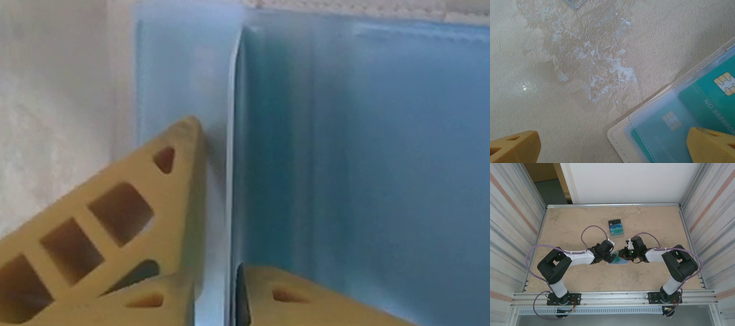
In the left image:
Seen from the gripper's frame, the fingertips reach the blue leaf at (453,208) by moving 37 mm to the right, 15 mm up and 4 mm forward.
